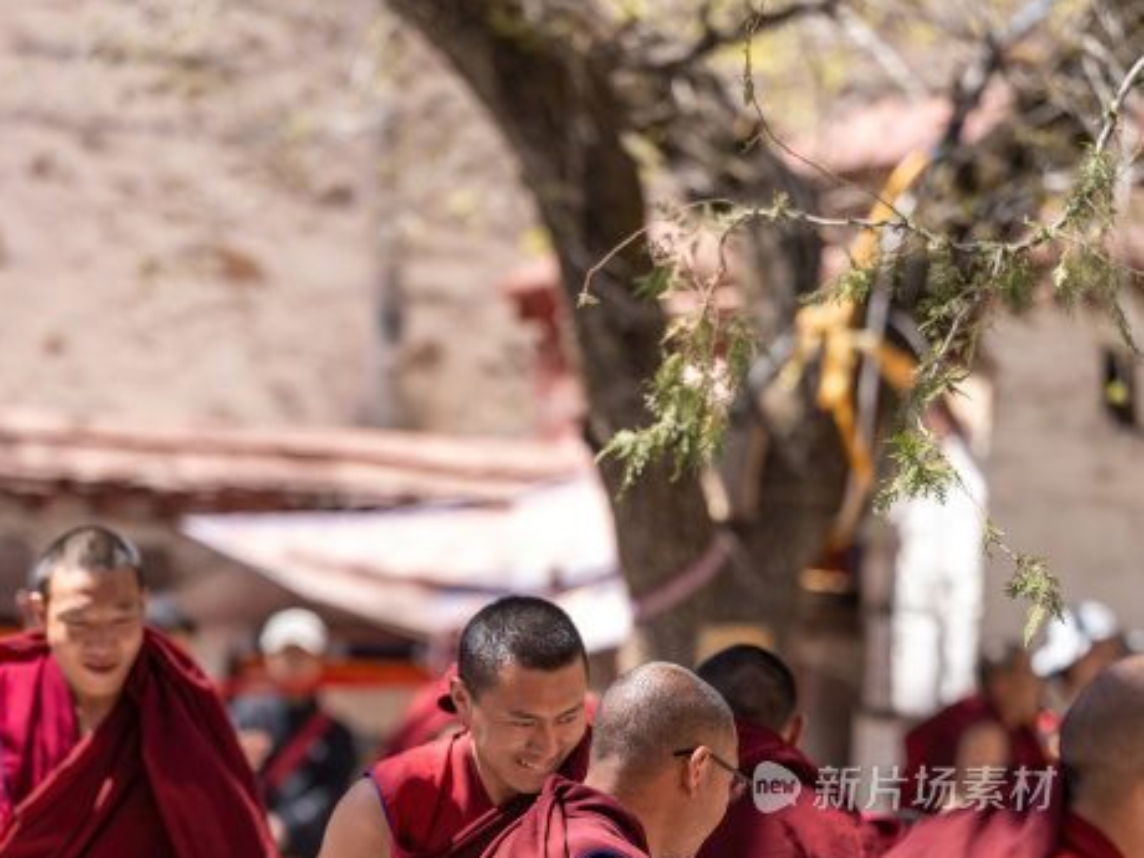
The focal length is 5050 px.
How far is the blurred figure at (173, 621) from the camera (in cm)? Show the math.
Edge pixels: (151, 595), (193, 657)
Actual size ≈ 22.9 cm
Size in pixels = √((193 − 151)² + (657 − 595)²) = 75 px
Distance = focal length × actual size ÷ size in pixels = 5050 × 22.9 ÷ 75 = 1541.9 cm
